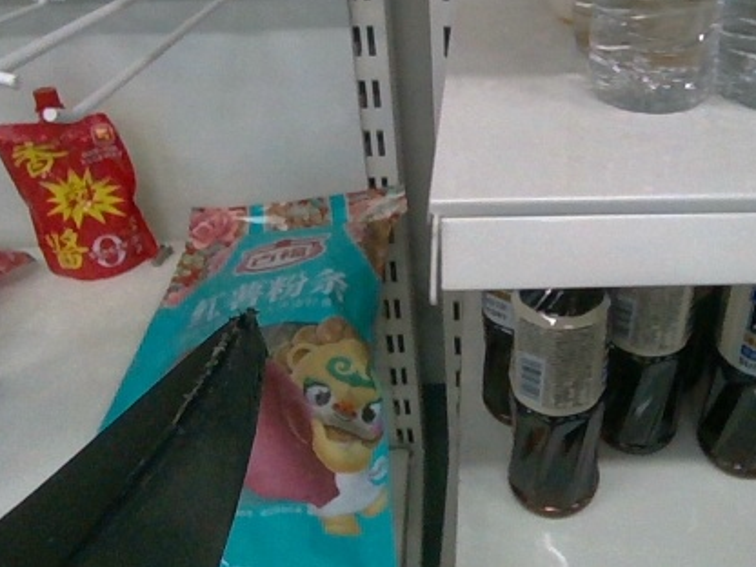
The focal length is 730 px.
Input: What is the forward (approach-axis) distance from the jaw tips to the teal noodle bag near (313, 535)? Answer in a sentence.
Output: The approach-axis offset between the TCP and the teal noodle bag near (313, 535) is 16.5 cm.
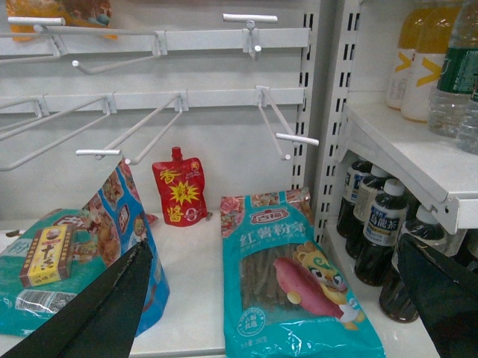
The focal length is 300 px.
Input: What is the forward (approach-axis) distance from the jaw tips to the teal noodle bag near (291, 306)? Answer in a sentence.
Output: The approach-axis offset between the TCP and the teal noodle bag near (291, 306) is 19.8 cm.
